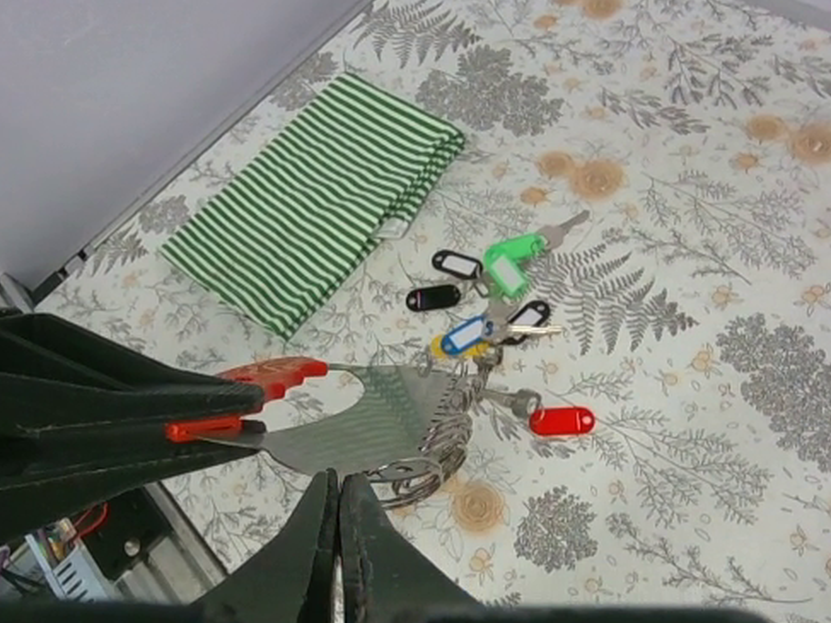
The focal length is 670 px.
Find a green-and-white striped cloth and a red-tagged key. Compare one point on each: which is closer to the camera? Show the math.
Green-and-white striped cloth: pixel (357, 163), depth ≈ 65.8 cm
Red-tagged key: pixel (550, 422), depth ≈ 51.4 cm
Compare the depths: 51.4 < 65.8
Answer: red-tagged key
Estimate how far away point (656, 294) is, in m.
0.533
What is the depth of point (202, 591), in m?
0.548
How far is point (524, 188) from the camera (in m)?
0.607
